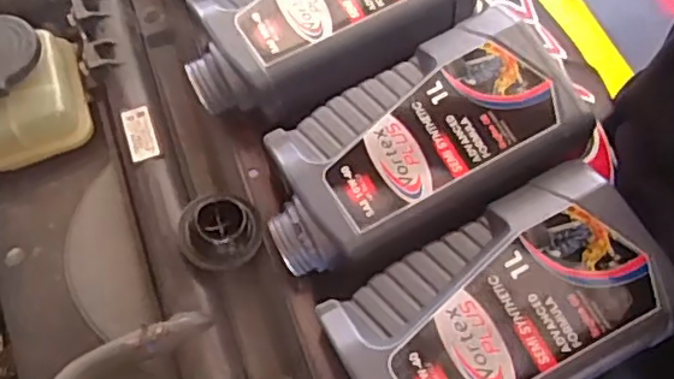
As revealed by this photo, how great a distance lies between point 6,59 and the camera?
51.3cm

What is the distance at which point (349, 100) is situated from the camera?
0.470 metres

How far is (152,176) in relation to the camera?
1.612ft

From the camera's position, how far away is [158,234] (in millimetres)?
482

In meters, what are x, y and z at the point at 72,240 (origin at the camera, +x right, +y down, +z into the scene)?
(-0.188, 0.036, 0.498)

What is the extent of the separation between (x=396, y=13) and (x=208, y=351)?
26.3cm

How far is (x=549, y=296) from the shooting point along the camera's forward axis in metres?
0.378

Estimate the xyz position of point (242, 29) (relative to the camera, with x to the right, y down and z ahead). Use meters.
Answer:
(-0.067, -0.114, 0.482)

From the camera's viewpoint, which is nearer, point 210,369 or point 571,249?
point 571,249

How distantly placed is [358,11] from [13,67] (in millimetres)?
257

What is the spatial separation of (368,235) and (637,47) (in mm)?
1587

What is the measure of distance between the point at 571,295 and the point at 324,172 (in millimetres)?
167

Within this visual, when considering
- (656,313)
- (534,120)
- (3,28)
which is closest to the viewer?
(656,313)

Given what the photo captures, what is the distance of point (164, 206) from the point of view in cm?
48.5

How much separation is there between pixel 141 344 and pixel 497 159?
0.249m

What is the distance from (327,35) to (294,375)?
0.761ft

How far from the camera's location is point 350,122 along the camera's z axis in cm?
46.1

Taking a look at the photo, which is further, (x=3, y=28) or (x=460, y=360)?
(x=3, y=28)

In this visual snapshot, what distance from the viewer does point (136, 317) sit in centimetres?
46.5

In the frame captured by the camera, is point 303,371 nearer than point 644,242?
No

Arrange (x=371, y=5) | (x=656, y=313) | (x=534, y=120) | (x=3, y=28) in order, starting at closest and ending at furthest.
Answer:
(x=656, y=313) < (x=534, y=120) < (x=371, y=5) < (x=3, y=28)

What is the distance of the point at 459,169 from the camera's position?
0.419 metres

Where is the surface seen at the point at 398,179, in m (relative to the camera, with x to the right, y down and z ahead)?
(0.039, -0.006, 0.425)
